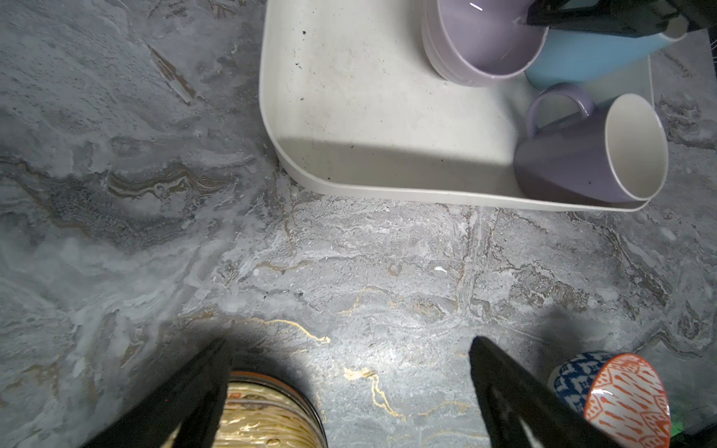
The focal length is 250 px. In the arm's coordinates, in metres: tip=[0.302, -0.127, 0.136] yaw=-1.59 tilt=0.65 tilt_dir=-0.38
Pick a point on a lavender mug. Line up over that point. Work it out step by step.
Lavender mug: pixel (598, 157)
Where the gripper would land: (311, 295)
Error right in the picture ~ 0.224 m
Error up in the picture ~ 0.106 m
Picture right, in the arm's axes = (cos(yaw), sin(yaw)) = (cos(-1.59), sin(-1.59)) = (-0.019, -1.000)
Picture up, in the arm's axes = (-sin(yaw), cos(yaw)) = (1.000, -0.019)
Move = error right * picture right + error up * picture up = 0.224 * (-0.019, -1.000) + 0.106 * (1.000, -0.019) = (0.102, -0.226) m
Goal = tip + move = (0.302, -0.127) + (0.102, -0.226) = (0.404, -0.353) m
Distance to move = sqrt(0.102**2 + (-0.226)**2) = 0.248 m
Lined up before moving (within 0.02 m)? 0.248 >= 0.02, so no
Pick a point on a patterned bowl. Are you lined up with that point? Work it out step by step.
Patterned bowl: pixel (608, 386)
Where the gripper would land: (311, 295)
Error right in the picture ~ 0.315 m
Error up in the picture ~ -0.100 m
Picture right, in the arm's axes = (cos(yaw), sin(yaw)) = (cos(-1.59), sin(-1.59)) = (-0.019, -1.000)
Picture up, in the arm's axes = (-sin(yaw), cos(yaw)) = (1.000, -0.019)
Move = error right * picture right + error up * picture up = 0.315 * (-0.019, -1.000) + (-0.100) * (1.000, -0.019) = (-0.106, -0.313) m
Goal = tip + move = (0.302, -0.127) + (-0.106, -0.313) = (0.196, -0.440) m
Distance to move = sqrt((-0.106)**2 + (-0.313)**2) = 0.330 m
Lined up (within 0.02 m)? 0.330 >= 0.02, so no
